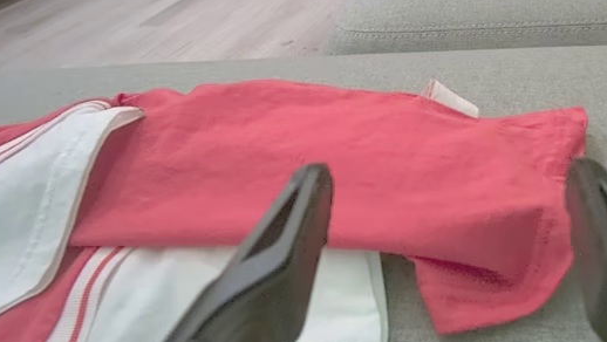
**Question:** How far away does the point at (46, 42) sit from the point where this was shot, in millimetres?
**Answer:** About 1932 mm.

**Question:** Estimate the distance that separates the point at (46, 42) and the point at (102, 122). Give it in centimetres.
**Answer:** 182.5 cm

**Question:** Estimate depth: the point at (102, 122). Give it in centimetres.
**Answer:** It's about 27.7 cm away.

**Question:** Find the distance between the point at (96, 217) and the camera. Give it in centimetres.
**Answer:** 26.6 cm from the camera.

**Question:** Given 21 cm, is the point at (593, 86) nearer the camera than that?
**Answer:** No

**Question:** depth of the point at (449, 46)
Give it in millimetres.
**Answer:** I'd estimate 562 mm.

